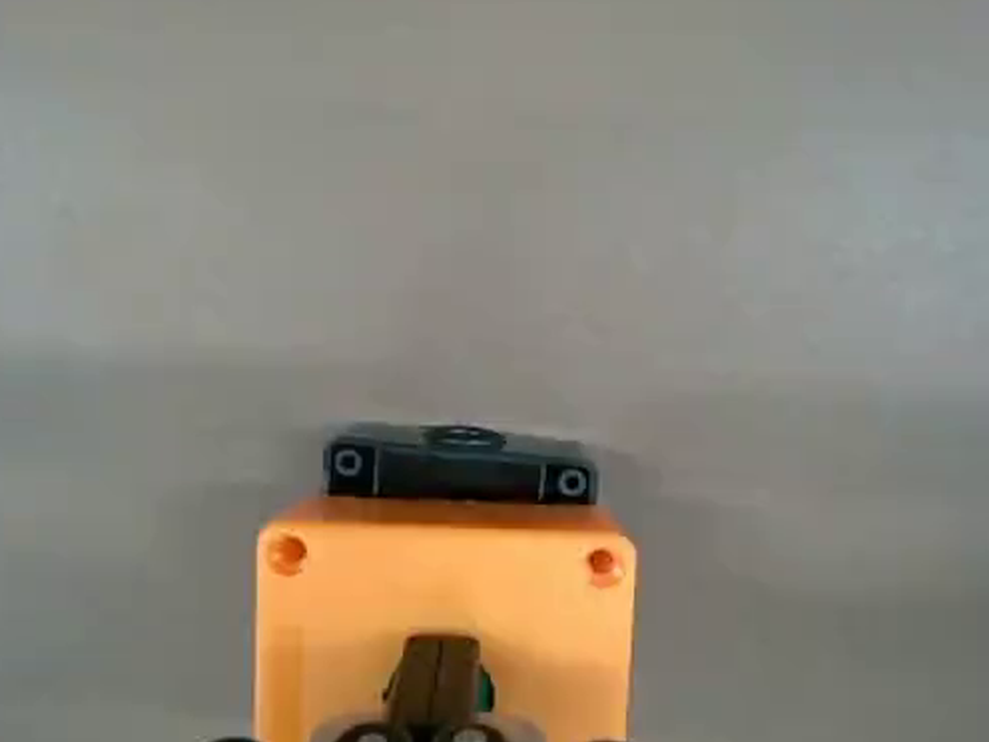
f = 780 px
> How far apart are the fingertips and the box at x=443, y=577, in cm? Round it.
2
